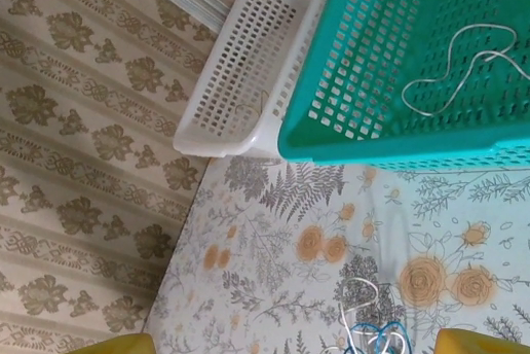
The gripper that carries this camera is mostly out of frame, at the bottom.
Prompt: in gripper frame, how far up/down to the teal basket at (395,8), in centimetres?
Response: Shift 7.5 cm up.

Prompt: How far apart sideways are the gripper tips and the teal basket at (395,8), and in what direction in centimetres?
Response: Should be 11.0 cm to the right.

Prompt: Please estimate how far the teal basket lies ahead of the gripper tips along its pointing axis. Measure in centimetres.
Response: 38.2 cm more.

